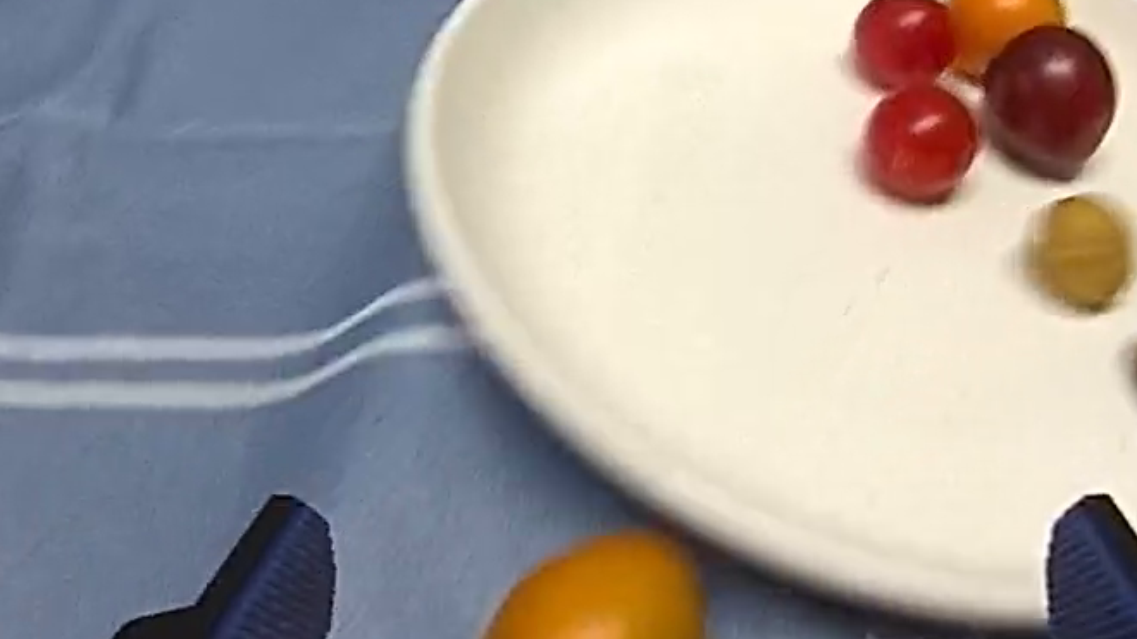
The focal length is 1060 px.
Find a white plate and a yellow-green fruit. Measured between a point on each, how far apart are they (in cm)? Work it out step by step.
White plate: at (636, 310), depth: about 23.4 cm
Yellow-green fruit: at (1084, 250), depth: about 24.2 cm
Gap across the image: about 10.7 cm
Depth gap = 24.2 - 23.4 = 0.8 cm
Straight-line distance = sqrt(gap across the image^2 + depth gap^2) = sqrt(10.7^2 + 0.8^2) = 10.7 cm
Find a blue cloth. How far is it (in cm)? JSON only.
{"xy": [16, 207], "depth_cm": 24.0}
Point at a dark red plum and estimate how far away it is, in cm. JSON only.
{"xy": [1050, 100], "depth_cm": 27.0}
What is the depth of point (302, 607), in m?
0.104
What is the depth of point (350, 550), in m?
0.185
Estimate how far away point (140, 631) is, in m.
0.084
